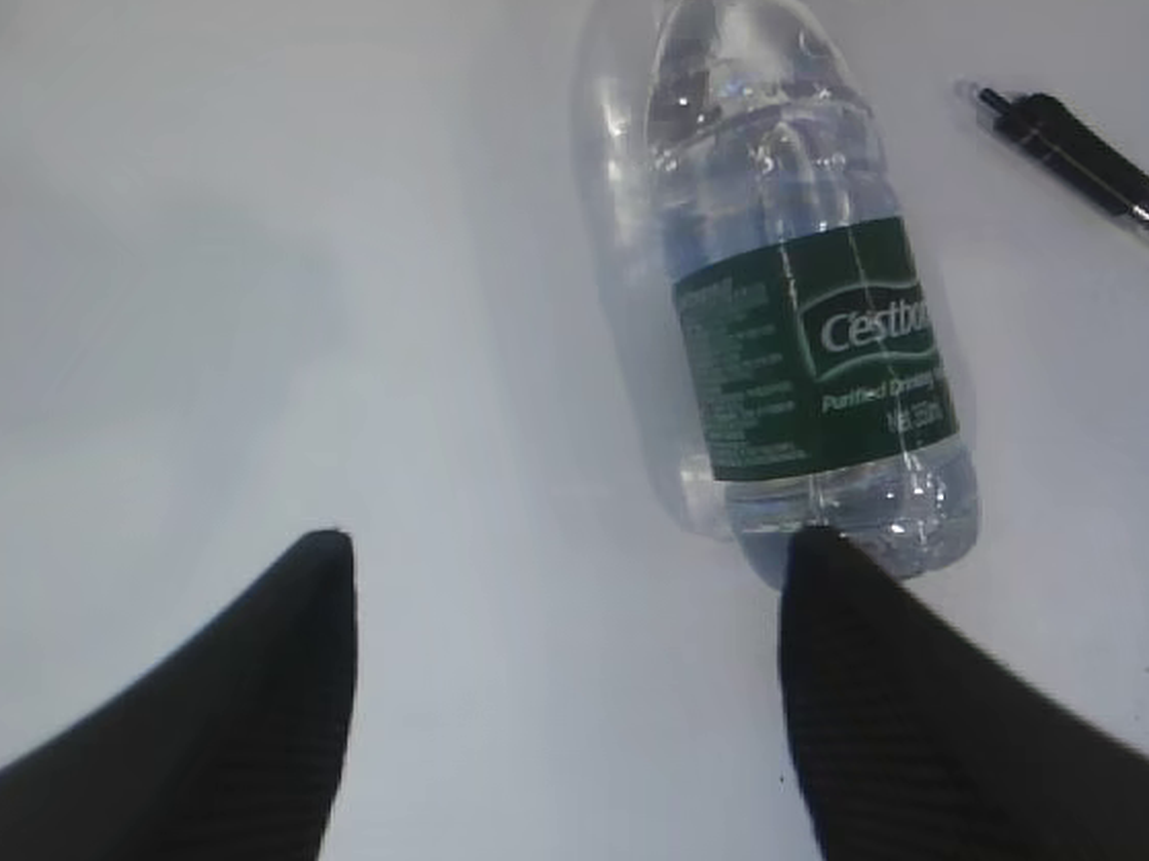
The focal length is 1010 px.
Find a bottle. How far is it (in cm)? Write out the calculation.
Location: (798, 294)
Opposite edges: (667, 262), (894, 198)
Span in pixels = √((894 - 667)² + (262 - 198)²) = 236 px
Physical span ≈ 5.6 cm
Depth = focal length × physical span / span in pixels = 1010 × 5.6 / 236 = 24.0 cm
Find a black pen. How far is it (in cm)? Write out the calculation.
Location: (1034, 122)
Opposite edges: (1083, 194), (1115, 152)
Span in pixels = √((1115 - 1083)² + (194 - 152)²) = 53 px
Physical span ≈ 1.4 cm
Depth = focal length × physical span / span in pixels = 1010 × 1.4 / 53 = 26.7 cm
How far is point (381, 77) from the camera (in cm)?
29.1
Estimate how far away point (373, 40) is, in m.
0.291
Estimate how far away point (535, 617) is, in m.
0.286
